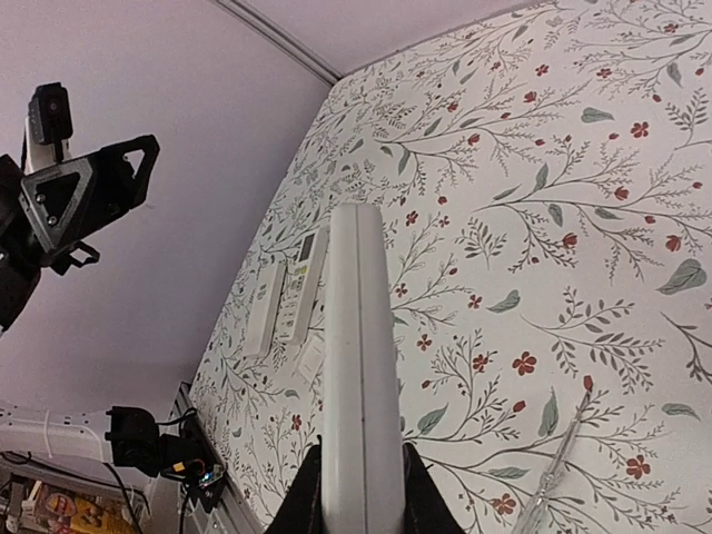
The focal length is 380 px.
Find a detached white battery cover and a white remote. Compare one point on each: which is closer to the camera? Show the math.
Detached white battery cover: pixel (362, 456), depth ≈ 6.6 cm
White remote: pixel (303, 283), depth ≈ 45.2 cm
Compare the depths: 6.6 < 45.2
Closer to the camera: detached white battery cover
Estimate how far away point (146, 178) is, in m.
0.298
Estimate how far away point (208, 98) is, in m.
0.649
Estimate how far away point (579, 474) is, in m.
0.174
